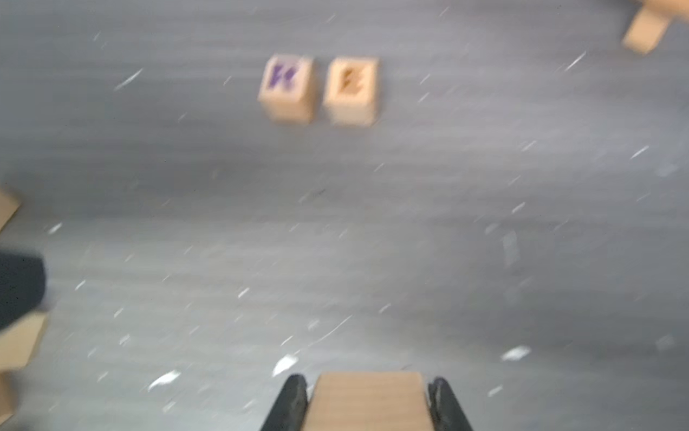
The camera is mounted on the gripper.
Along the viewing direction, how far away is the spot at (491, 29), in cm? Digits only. 25.1
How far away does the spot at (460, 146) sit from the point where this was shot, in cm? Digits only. 23.6
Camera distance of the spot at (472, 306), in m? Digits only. 0.213
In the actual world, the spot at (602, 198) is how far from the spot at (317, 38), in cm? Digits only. 22.8
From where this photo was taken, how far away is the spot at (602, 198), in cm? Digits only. 20.9
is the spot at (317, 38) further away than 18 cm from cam yes
